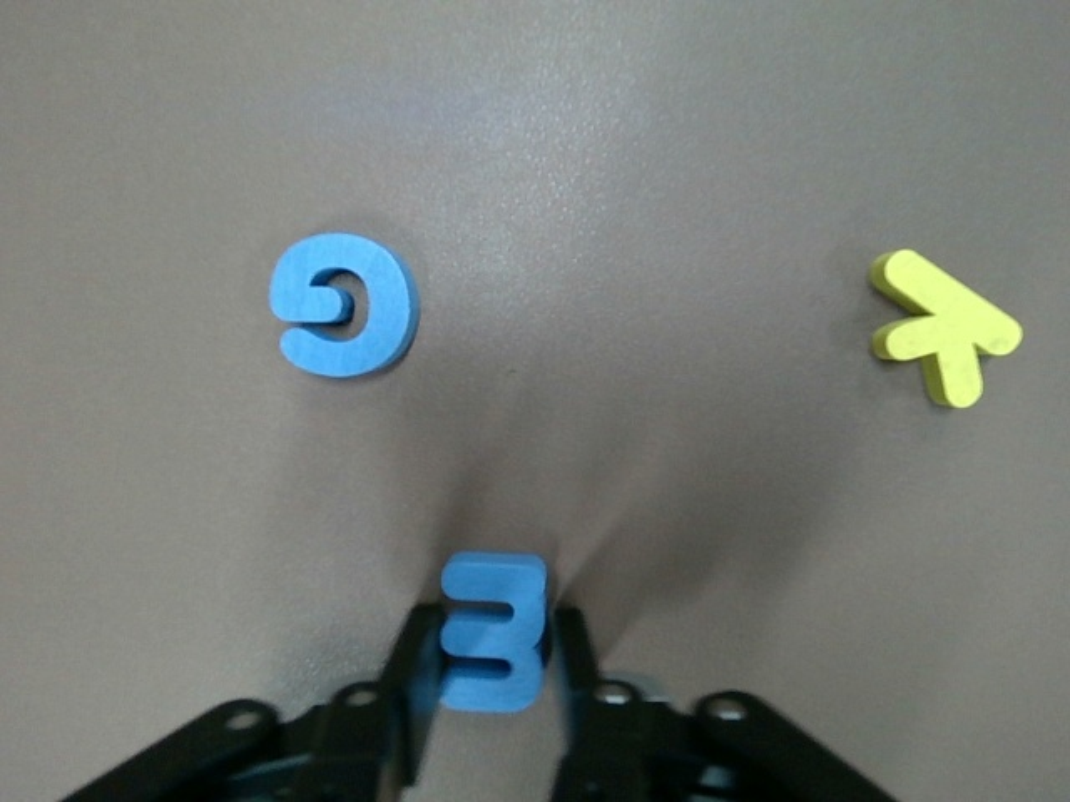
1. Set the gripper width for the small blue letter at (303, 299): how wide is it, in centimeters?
It's about 3.0 cm across.
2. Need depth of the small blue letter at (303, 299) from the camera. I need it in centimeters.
It's about 14.1 cm away.
